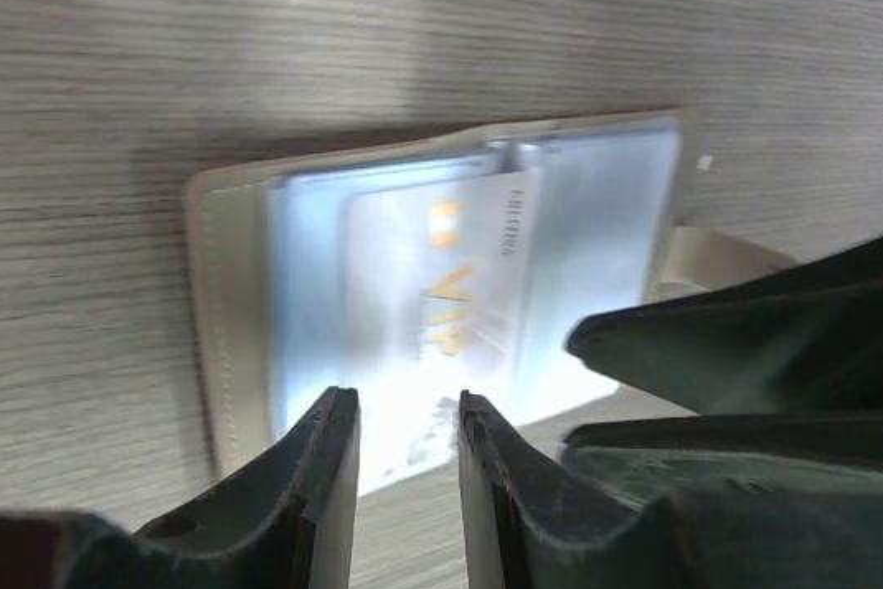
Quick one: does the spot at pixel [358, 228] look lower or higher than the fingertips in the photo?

higher

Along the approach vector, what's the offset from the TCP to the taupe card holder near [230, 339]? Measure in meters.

0.008 meters

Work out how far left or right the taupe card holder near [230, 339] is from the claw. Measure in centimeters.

left 3.9 centimeters

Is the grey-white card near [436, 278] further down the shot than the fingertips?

no

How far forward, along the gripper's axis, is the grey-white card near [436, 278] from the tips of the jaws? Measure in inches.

1.2 inches

